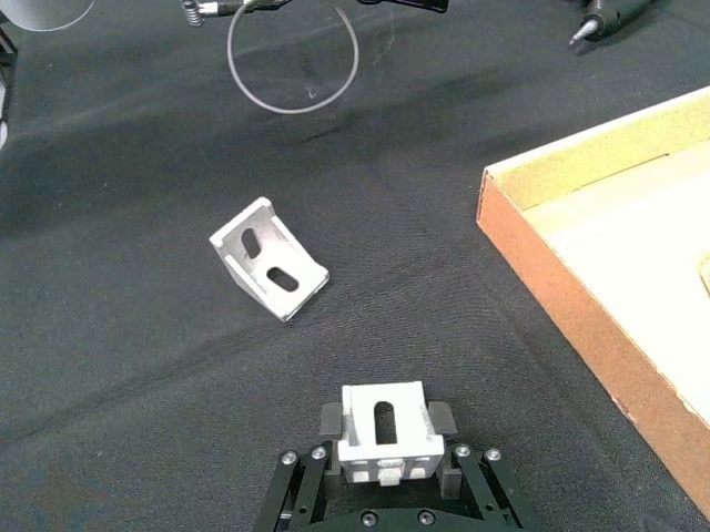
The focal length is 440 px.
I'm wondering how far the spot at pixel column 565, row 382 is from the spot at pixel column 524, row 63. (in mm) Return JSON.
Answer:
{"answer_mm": 260}
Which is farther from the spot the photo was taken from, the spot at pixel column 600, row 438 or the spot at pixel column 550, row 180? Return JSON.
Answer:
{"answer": "spot at pixel column 550, row 180"}
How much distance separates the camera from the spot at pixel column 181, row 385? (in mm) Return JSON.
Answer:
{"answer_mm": 208}
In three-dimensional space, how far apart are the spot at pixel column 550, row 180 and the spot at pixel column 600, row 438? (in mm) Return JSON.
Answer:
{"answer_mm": 133}
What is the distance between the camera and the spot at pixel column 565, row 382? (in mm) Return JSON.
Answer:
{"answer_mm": 190}
